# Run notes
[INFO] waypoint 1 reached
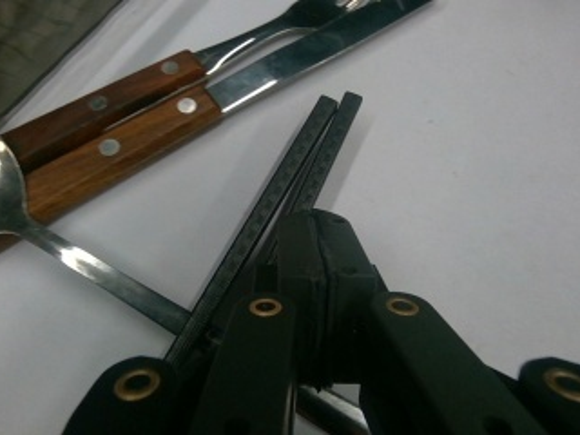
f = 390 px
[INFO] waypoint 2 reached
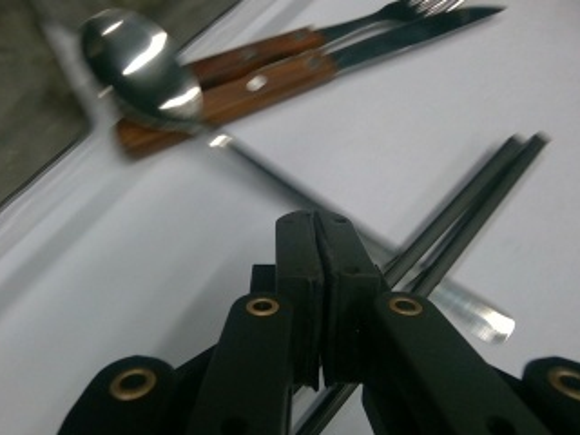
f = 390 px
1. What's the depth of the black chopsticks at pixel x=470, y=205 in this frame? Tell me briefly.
Maybe 6.1 inches.
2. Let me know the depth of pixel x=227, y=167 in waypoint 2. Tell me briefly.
Roughly 6.1 inches from the viewpoint.
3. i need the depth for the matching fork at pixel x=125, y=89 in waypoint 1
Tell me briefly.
Around 5.1 inches.
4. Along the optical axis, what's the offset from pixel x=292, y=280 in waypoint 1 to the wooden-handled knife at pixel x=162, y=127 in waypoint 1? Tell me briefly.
My estimate is 2.0 inches.
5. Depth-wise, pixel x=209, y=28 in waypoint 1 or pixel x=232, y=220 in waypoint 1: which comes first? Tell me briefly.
Pixel x=232, y=220 in waypoint 1 is nearer.
